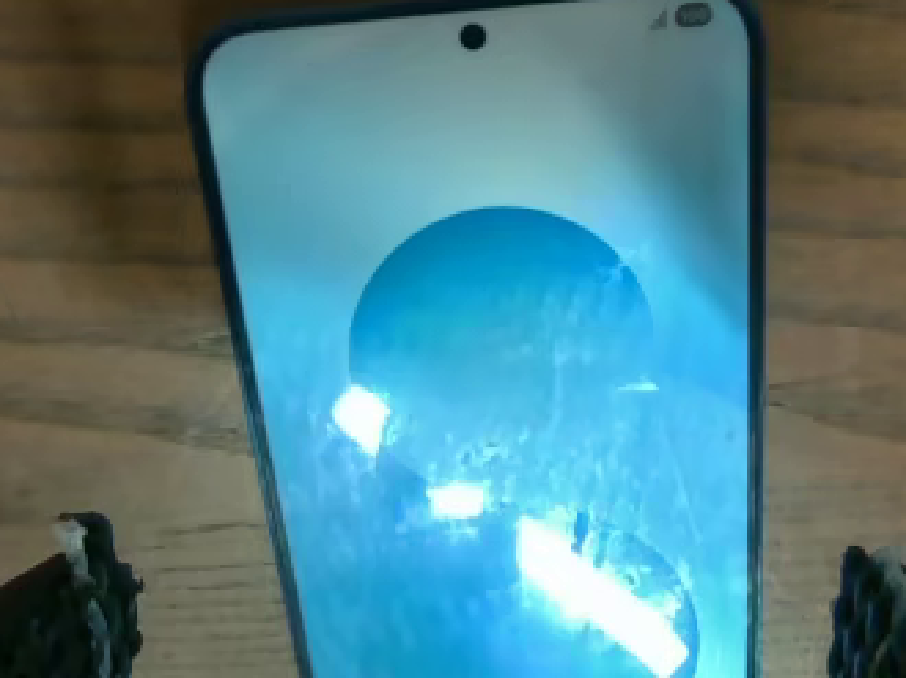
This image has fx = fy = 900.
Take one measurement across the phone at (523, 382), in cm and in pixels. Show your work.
Actual span ≈ 7.5 cm
Endpoints: (242, 382), (761, 382)
Apparent span = 761 - 242 = 519 px
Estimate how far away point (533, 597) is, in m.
0.140
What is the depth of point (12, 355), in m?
0.133
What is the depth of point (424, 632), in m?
0.142
